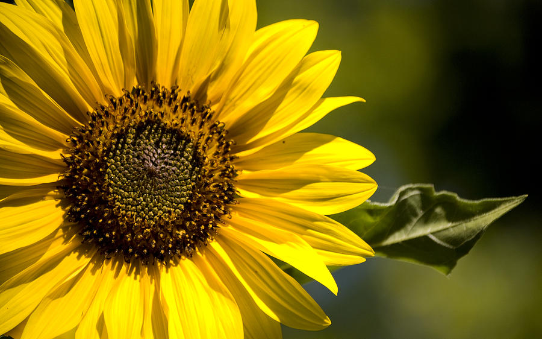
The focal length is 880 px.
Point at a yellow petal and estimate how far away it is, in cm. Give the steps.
Location: (308, 153)
Edge pixels: (234, 160), (370, 152)
Span in the image = √((370 - 234)² + (160 - 152)²) = 136 px
Real span ≈ 5.6 cm
Distance = focal length · real span / span in the image = 880 · 5.6 / 136 = 36.2 cm
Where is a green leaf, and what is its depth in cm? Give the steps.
Location: (426, 224)
Edge pixels: (333, 218), (525, 196)
Span in the image = √((525 - 333)² + (218 - 196)²) = 193 px
Real span ≈ 8.3 cm
Distance = focal length · real span / span in the image = 880 · 8.3 / 193 = 37.8 cm
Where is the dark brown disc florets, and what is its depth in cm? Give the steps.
Location: (150, 176)
Edge pixels: (104, 253), (193, 101)
Span in the image = √((193 - 104)² + (253 - 101)²) = 176 px
Real span ≈ 7.2 cm
Distance = focal length · real span / span in the image = 880 · 7.2 / 176 = 36.0 cm
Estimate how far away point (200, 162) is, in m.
0.371
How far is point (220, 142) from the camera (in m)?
0.371
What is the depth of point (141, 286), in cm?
35.1
